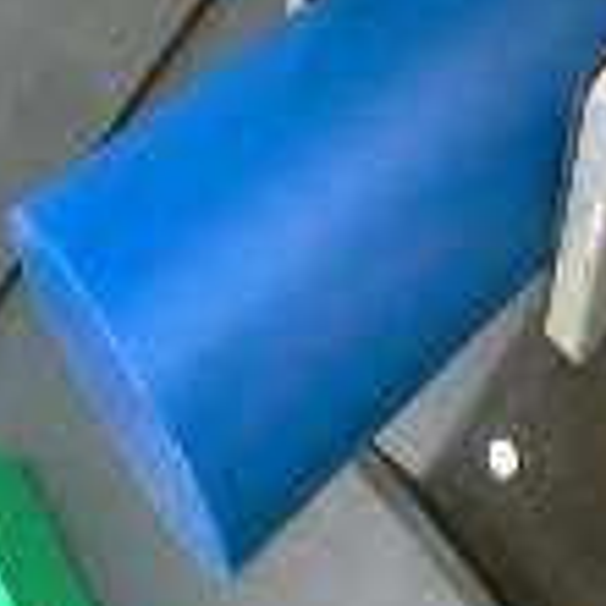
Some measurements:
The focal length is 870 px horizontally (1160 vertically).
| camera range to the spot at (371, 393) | 12.2 cm |
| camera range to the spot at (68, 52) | 41.9 cm |
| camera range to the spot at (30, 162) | 42.6 cm |
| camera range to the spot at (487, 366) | 32.2 cm |
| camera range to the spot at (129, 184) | 11.8 cm |
